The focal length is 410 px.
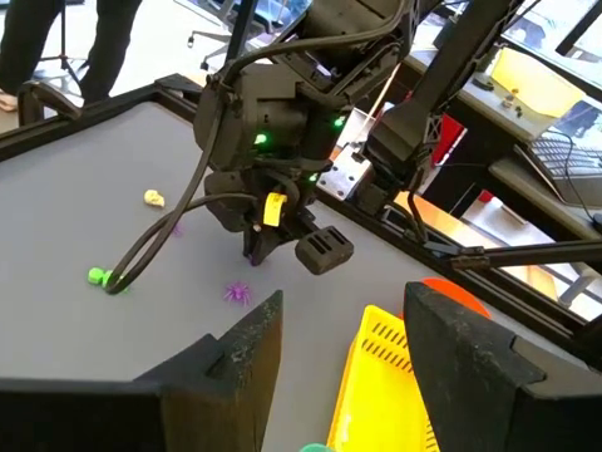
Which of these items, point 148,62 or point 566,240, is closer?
point 566,240

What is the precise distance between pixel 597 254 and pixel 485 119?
15.29 inches

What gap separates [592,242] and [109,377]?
0.55m

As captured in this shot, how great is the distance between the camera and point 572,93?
0.93m

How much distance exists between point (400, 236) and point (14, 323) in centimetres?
46.1

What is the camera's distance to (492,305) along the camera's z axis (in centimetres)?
57.2

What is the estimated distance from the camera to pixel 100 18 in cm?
168.3

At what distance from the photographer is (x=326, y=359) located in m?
0.41

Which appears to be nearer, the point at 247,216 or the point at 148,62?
the point at 247,216

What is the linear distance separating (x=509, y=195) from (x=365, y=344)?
56.9 cm

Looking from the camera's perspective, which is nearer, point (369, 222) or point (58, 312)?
point (58, 312)

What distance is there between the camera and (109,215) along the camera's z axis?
0.43 metres

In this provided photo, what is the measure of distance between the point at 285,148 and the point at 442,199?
2.192ft

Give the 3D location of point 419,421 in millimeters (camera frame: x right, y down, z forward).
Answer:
(115, 190, 392)

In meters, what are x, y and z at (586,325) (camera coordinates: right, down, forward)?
(0.397, 0.139, 0.562)

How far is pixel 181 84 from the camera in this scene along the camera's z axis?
2.154ft

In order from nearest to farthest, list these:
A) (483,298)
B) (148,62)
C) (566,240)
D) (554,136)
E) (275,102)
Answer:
(275,102)
(483,298)
(566,240)
(554,136)
(148,62)

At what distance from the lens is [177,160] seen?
54.1cm

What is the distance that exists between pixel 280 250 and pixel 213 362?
42.9 centimetres

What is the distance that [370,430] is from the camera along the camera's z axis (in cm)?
36.6

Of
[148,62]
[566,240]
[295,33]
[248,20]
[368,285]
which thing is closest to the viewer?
[295,33]

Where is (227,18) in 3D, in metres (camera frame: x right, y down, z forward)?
(-0.573, -1.617, 3.160)

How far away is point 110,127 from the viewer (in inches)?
21.06
